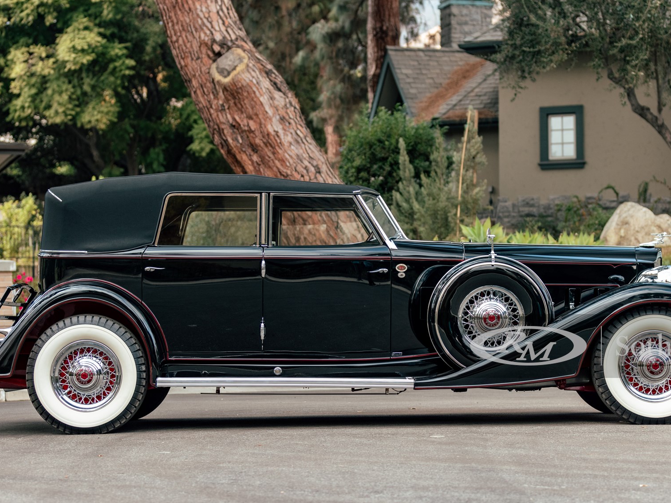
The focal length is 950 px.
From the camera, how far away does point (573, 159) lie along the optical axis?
24423 mm

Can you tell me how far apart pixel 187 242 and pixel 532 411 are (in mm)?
3590

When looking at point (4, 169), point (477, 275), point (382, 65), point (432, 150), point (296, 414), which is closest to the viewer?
point (477, 275)

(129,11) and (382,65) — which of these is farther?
(129,11)

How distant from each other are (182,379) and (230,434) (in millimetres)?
581

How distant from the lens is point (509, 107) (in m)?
24.7

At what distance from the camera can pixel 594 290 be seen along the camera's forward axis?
25.9 feet

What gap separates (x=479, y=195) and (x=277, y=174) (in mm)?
4166

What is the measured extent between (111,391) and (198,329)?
32.4 inches

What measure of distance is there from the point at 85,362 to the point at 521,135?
18980 mm

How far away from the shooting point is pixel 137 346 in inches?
293

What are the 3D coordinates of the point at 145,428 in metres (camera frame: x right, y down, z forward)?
(-1.58, 1.48, 7.94)

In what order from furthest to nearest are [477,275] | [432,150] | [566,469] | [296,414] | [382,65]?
[382,65] → [432,150] → [296,414] → [477,275] → [566,469]

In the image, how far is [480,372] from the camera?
24.3 feet

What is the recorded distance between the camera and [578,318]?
7.43m

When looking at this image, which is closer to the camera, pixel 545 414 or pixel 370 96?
pixel 545 414

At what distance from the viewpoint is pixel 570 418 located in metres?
8.15

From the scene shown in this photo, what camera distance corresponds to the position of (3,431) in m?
7.77

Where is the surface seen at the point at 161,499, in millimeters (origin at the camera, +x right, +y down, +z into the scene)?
(-937, 1339, 5128)

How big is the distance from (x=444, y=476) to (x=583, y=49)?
1756cm

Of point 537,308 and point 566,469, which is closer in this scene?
point 566,469

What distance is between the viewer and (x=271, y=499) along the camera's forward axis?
201 inches

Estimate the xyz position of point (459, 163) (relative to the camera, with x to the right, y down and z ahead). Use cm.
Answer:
(229, -162, 1753)
